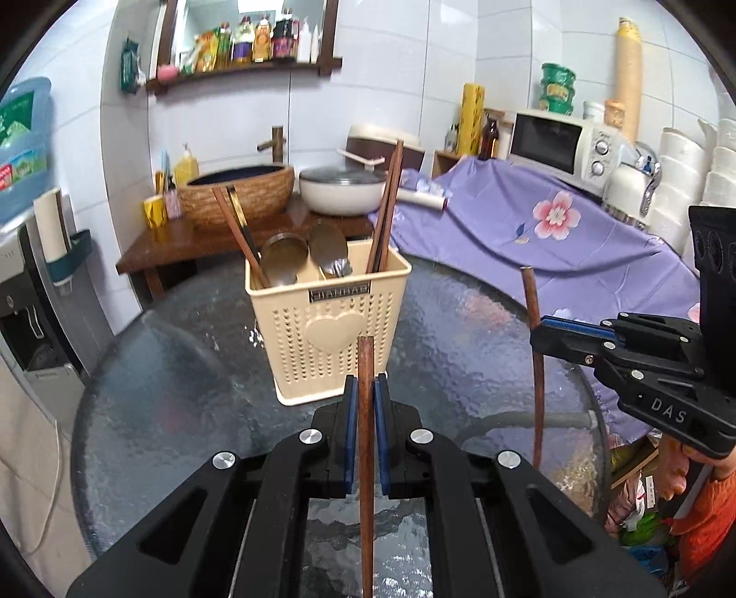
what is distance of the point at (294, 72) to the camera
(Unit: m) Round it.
0.79 m
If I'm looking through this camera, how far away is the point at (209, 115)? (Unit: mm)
775 mm
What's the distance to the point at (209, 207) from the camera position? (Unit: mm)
651 mm
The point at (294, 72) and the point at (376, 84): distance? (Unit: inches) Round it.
14 in
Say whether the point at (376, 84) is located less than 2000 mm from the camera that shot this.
Yes
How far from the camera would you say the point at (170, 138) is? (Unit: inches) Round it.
30 in
